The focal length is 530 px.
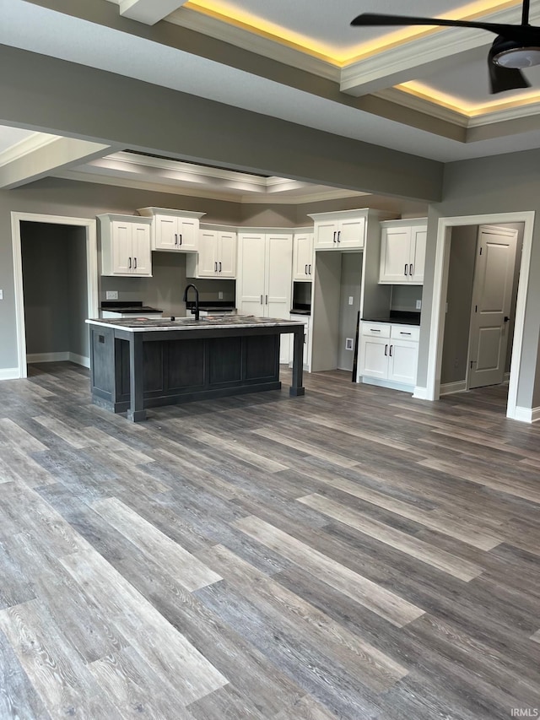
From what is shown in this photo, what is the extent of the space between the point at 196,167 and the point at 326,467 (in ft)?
17.1

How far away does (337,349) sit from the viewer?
329 inches

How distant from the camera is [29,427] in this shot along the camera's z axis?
4777 mm

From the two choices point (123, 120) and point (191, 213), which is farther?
point (191, 213)

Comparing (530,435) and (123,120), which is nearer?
(123,120)

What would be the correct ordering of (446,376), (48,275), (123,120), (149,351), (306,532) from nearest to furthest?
(306,532) → (123,120) → (149,351) → (446,376) → (48,275)

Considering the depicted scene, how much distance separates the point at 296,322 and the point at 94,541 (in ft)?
13.4

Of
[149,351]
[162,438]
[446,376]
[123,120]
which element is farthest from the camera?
[446,376]

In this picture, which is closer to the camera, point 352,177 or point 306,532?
point 306,532

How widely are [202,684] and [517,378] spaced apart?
186 inches

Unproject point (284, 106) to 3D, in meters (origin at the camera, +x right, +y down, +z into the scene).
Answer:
(0.11, -1.96, 4.08)

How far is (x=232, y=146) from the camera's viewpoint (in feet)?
13.7

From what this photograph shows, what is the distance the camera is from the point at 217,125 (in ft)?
13.3

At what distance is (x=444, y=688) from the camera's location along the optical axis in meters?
1.85

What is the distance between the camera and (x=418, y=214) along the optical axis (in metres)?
7.18

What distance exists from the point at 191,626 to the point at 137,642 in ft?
0.72

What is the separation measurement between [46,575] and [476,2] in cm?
391

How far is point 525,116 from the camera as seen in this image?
4.59 m

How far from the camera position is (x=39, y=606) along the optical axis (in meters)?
2.24

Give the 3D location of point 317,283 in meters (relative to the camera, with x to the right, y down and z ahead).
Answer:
(0.71, -1.14, 7.80)

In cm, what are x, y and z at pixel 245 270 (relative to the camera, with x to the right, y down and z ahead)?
(-39, -145, 850)

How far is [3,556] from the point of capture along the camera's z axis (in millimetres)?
2623

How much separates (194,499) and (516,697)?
6.73 feet
